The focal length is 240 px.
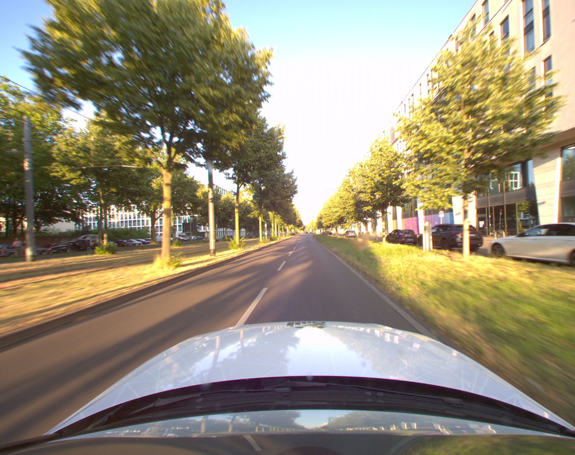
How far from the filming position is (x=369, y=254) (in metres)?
12.4

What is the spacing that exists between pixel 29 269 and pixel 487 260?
64.4ft

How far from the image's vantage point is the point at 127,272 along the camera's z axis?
383 inches

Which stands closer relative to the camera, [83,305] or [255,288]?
[83,305]

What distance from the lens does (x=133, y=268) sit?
10810mm

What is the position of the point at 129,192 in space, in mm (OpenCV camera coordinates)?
(-14305, -3107, 22772)

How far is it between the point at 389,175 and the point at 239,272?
44.7ft

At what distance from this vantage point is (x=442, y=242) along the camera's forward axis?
1391 cm

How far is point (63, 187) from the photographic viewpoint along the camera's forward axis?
34651mm

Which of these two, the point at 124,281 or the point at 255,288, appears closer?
the point at 255,288

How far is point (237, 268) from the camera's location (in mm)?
10254

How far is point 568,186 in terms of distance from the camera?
53.3 ft

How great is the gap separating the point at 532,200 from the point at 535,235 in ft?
56.0

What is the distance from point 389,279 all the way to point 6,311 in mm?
8415

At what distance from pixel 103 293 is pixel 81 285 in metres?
2.34

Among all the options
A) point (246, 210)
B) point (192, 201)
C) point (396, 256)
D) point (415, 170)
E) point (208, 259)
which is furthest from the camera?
point (246, 210)

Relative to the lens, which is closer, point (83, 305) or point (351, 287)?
point (83, 305)

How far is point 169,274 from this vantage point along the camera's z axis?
26.6ft

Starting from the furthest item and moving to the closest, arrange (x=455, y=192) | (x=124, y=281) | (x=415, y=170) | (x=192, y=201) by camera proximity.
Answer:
1. (x=192, y=201)
2. (x=415, y=170)
3. (x=455, y=192)
4. (x=124, y=281)

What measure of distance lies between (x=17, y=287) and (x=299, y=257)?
10647mm

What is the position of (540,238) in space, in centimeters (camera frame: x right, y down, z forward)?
(861, 38, 752)

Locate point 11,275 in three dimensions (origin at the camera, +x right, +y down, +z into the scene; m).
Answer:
(-10.67, 1.86, 10.00)

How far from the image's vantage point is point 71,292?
6.48m
